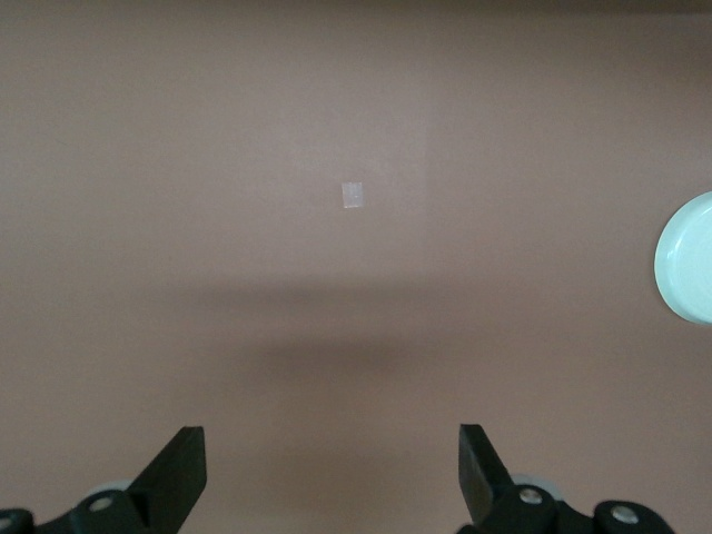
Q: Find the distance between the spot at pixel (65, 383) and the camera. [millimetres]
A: Roughly 541 millimetres.
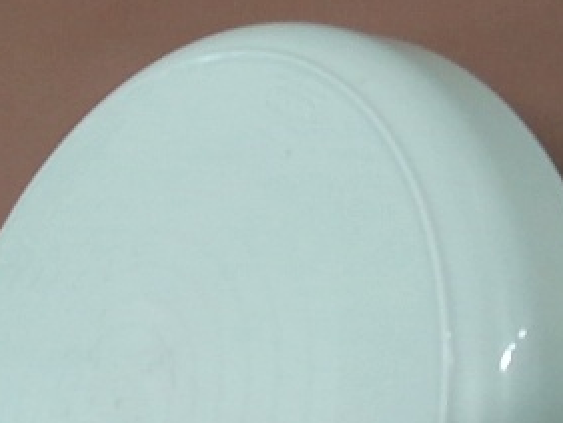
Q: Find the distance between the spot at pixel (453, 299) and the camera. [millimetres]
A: Roughly 108 millimetres.
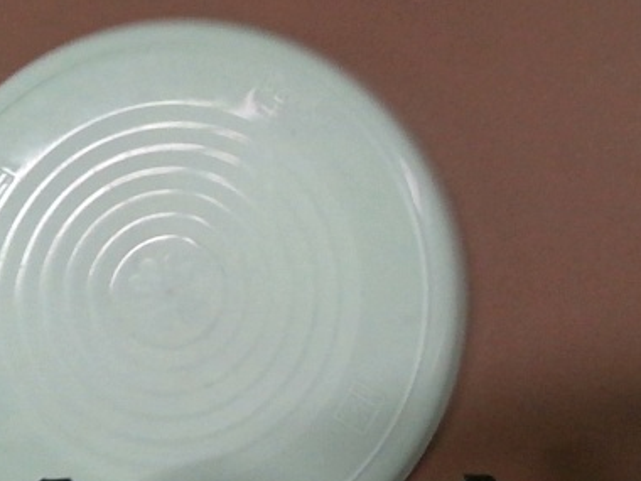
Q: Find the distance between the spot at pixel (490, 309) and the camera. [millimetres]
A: Roughly 208 millimetres.
